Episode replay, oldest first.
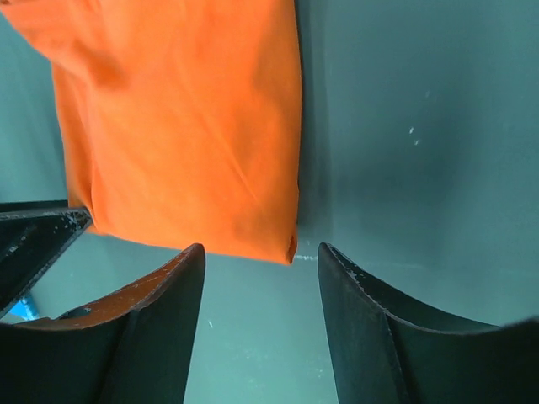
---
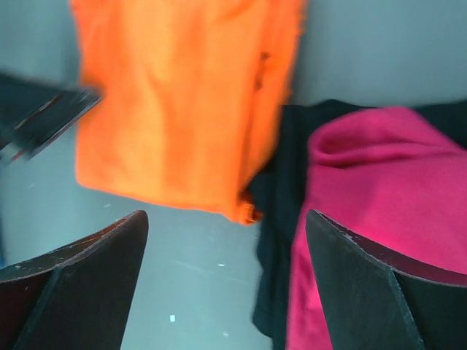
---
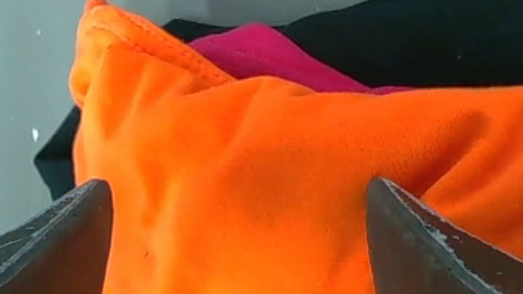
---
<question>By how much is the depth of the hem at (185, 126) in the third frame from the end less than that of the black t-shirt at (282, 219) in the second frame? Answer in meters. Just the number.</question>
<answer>0.059</answer>
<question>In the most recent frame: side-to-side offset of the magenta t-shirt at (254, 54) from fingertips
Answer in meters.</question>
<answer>right 0.004</answer>
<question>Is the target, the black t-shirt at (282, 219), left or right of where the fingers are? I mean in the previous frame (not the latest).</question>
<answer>right</answer>
